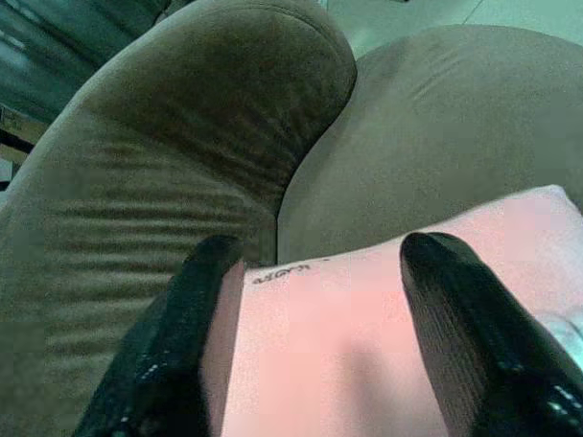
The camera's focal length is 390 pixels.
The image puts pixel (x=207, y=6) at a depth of 56.2 cm.
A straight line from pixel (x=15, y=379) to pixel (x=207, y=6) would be 52.8 cm long.
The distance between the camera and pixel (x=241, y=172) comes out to 63.7 cm.
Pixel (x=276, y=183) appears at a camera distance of 68.0 cm.
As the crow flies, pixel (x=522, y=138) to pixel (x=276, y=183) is 37.7 cm.
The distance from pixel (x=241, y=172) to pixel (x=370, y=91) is 24.9 cm.
